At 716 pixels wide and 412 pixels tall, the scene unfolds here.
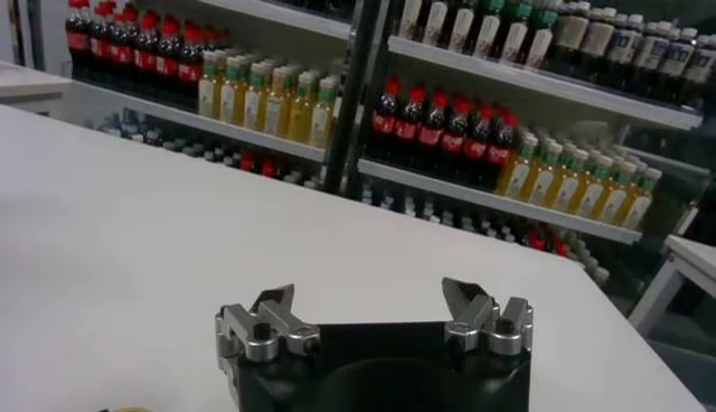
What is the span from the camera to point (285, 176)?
1.296 m

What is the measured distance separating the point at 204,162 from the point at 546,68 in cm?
94.0

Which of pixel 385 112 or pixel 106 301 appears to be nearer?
pixel 106 301

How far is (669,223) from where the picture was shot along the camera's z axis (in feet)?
3.387

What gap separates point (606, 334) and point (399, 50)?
82.3 cm

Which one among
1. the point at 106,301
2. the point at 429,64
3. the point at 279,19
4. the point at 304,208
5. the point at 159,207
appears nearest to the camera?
the point at 106,301

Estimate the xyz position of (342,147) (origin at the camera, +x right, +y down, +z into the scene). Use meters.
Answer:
(-0.055, -0.178, 1.052)

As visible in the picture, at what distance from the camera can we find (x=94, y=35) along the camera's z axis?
111.2 centimetres

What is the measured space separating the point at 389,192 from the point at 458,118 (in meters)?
0.388

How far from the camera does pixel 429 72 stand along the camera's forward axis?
127.9cm

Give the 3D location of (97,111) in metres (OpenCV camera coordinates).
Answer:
(-0.938, -0.351, 1.305)

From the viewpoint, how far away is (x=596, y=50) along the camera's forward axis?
994 mm

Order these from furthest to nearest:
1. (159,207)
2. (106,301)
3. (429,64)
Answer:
(429,64)
(159,207)
(106,301)

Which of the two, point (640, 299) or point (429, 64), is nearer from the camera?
point (640, 299)

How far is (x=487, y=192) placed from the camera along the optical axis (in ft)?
3.741

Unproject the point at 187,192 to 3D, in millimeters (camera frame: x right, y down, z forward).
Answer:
(-256, -27, 541)

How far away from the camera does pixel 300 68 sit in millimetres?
1232

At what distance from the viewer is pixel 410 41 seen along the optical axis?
0.989 meters

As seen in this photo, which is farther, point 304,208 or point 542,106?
point 542,106

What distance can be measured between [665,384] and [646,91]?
0.930 meters

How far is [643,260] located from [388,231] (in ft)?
3.140

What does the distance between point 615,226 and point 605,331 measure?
2.629 ft

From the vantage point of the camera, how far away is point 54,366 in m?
0.262
